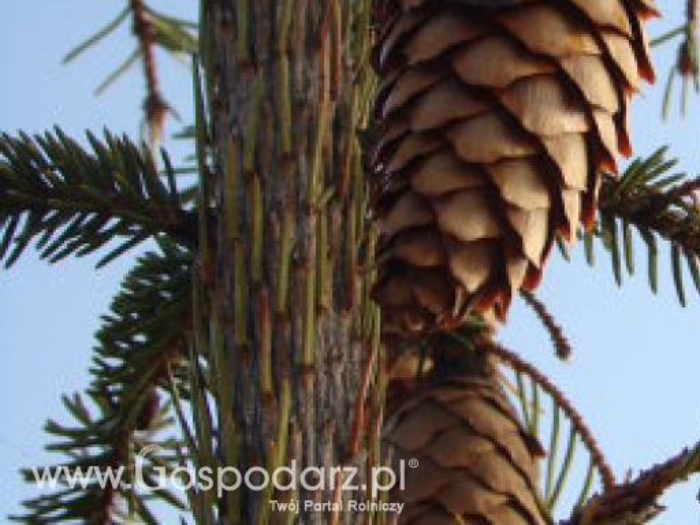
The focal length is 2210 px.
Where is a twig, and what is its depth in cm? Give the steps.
Location: (562, 405)
Endpoints: (491, 341), (614, 484)
Apparent size = sqrt((614 - 491)^2 + (484 - 341)^2) = 189 px
Real size: about 3.7 cm
Depth = focal length * real size / apparent size = 2210 * 3.7 / 189 = 43.3 cm
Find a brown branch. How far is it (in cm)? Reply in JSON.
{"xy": [137, 19], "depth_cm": 53.9}
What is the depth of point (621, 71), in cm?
35.5
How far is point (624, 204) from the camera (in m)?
0.41
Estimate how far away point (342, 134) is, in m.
0.36
